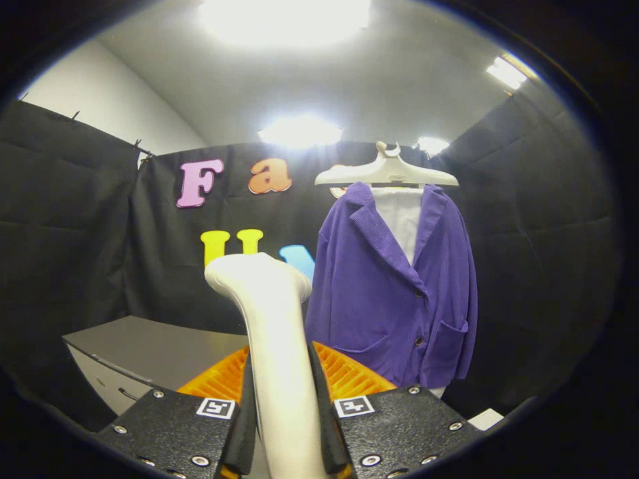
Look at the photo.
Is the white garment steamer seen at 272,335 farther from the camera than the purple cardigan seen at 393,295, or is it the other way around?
The purple cardigan

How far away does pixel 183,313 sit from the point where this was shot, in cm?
85.1 cm

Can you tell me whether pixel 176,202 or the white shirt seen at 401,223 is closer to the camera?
The white shirt seen at 401,223

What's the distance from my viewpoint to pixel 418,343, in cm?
38.6 cm

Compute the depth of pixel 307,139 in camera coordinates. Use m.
1.199 m

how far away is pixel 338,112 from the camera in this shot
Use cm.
241.9 cm

